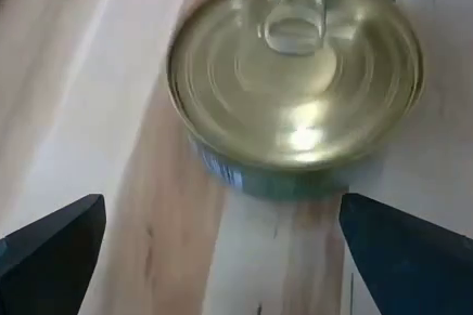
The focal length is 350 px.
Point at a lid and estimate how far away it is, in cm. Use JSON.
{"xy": [295, 60], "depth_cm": 11.8}
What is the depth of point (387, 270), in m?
0.09
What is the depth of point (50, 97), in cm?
17.4
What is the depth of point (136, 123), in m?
0.16
